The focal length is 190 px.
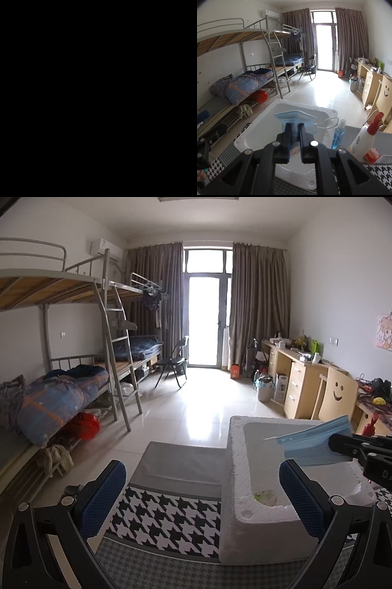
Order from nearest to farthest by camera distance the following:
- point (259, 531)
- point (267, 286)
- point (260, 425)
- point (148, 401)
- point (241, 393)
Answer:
point (259, 531)
point (260, 425)
point (148, 401)
point (241, 393)
point (267, 286)

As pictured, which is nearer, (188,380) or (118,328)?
(118,328)

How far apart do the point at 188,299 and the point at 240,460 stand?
3737 mm

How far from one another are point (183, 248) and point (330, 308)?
2.947m

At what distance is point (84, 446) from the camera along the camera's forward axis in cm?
145.7

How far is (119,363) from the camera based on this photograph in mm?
2445

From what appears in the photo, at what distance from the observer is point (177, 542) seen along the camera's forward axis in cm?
22.1

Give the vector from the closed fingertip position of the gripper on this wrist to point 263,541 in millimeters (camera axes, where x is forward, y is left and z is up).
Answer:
(5, -64, -104)

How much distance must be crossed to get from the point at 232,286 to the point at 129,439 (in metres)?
3.159

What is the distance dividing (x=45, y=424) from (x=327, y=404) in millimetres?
1822

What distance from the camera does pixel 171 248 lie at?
2876mm

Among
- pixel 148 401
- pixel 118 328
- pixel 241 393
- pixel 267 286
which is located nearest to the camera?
pixel 118 328

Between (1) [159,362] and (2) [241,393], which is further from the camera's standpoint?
(1) [159,362]

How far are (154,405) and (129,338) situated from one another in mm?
1828

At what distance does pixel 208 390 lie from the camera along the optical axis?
277.9 cm

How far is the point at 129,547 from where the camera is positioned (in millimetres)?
202

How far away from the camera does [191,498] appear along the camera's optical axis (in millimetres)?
309

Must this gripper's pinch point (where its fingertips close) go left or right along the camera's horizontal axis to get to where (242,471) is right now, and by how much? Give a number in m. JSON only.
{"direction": "right", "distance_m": 0.044}

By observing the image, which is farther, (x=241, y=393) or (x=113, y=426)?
(x=241, y=393)

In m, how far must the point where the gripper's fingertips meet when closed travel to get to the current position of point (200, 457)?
0.311

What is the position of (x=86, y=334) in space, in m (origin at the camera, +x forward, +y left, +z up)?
(2.517, 1.766, 0.963)

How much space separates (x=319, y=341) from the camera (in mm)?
2077

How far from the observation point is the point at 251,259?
280.7 cm

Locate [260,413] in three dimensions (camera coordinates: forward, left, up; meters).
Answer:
(2.185, -0.804, -0.241)

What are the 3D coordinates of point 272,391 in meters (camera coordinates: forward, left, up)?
(2.435, -1.060, 0.026)

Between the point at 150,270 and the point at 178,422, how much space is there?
10.156 ft

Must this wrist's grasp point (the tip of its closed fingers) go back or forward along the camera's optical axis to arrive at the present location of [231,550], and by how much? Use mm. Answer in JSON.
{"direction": "forward", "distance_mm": 22}
